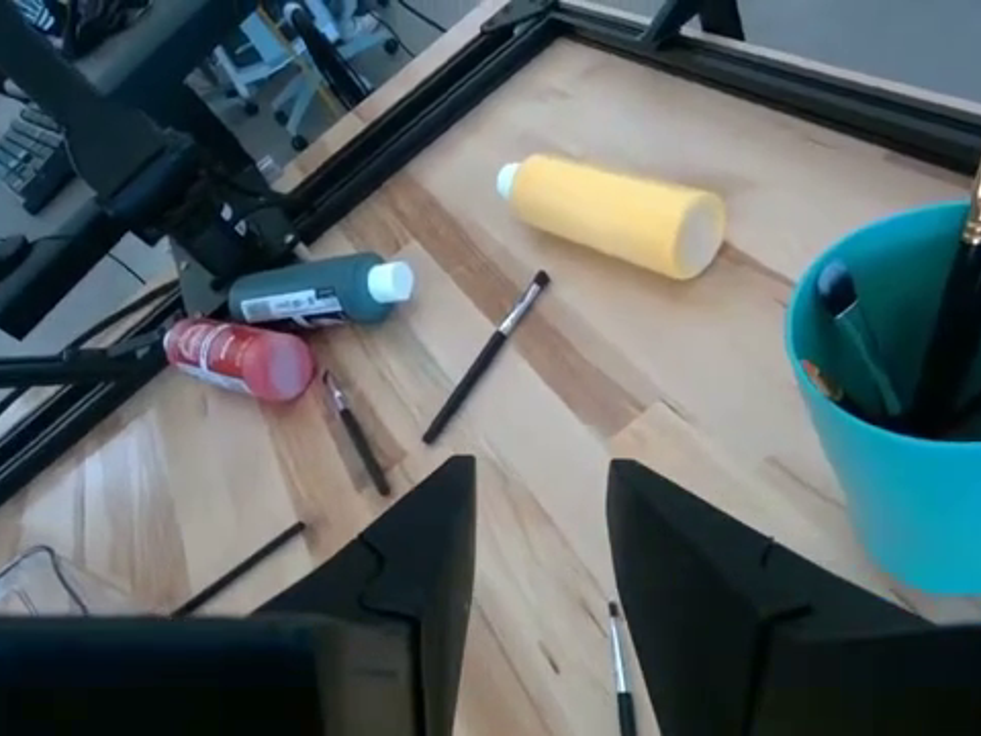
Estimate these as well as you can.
Input: The teal cup near (x=961, y=399): still ahead of the fingertips after they advance 7 cm in the direction they face?
Output: Yes
Input: Give me the side offset to the teal cup near (x=961, y=399), measured from the fingertips.
Output: Approximately 13.6 cm right.
